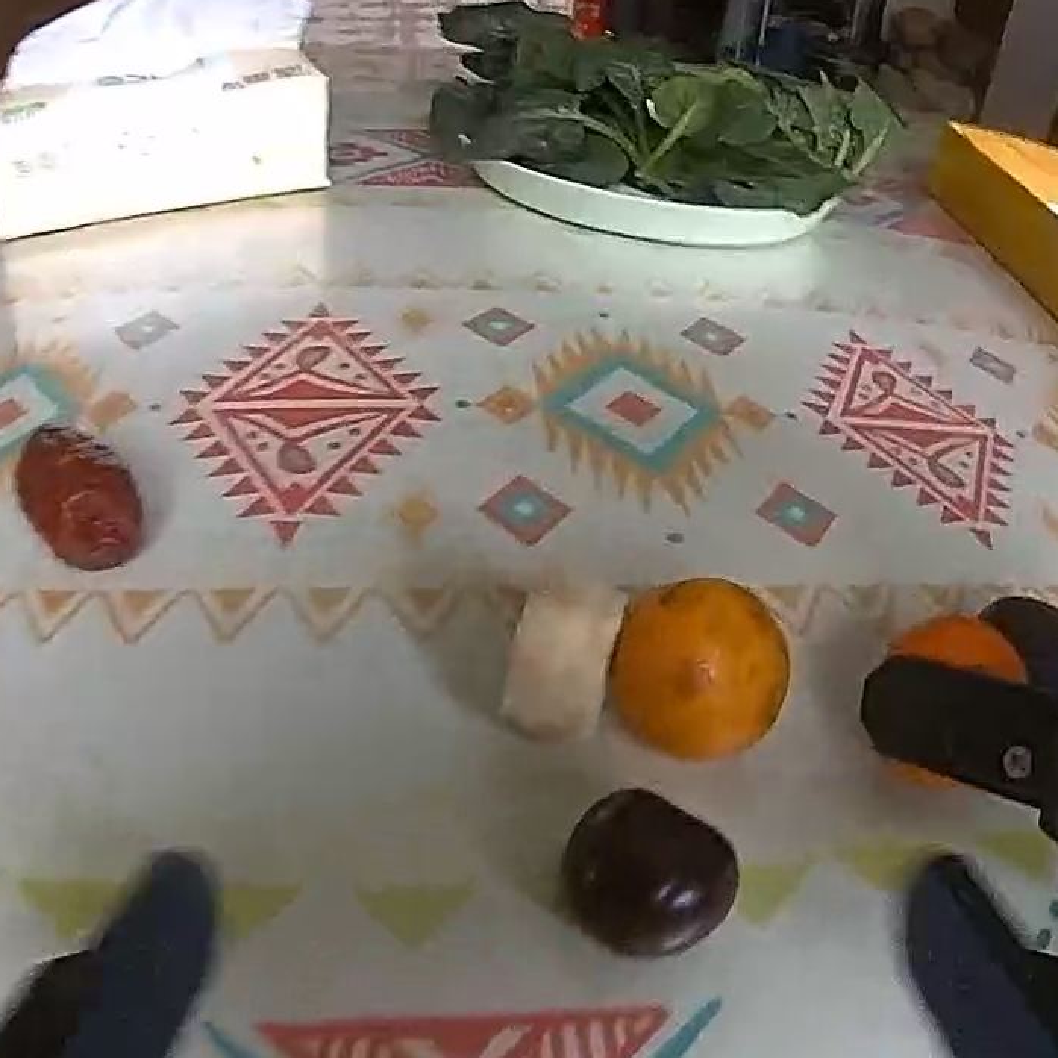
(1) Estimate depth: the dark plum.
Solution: 138 millimetres.
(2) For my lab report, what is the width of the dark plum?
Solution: 28 millimetres.
